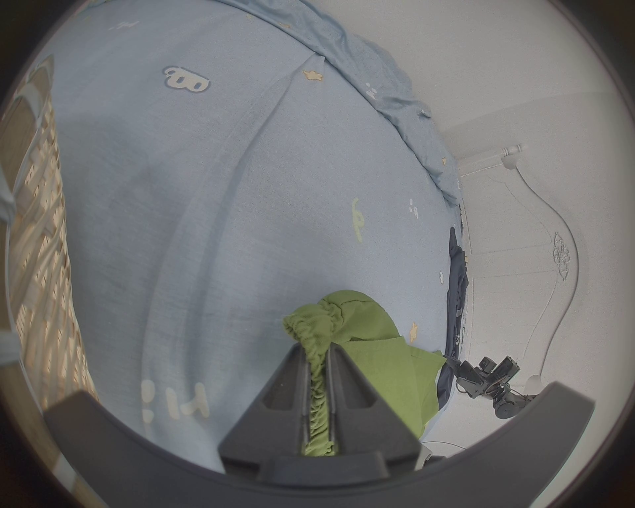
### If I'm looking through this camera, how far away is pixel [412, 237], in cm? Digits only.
29.2

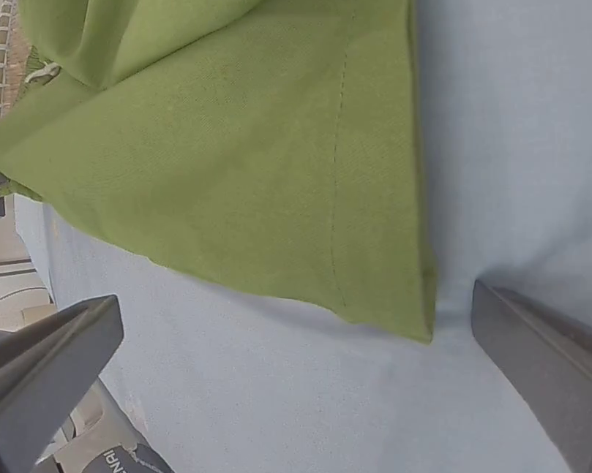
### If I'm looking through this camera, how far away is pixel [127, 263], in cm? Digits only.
25.4

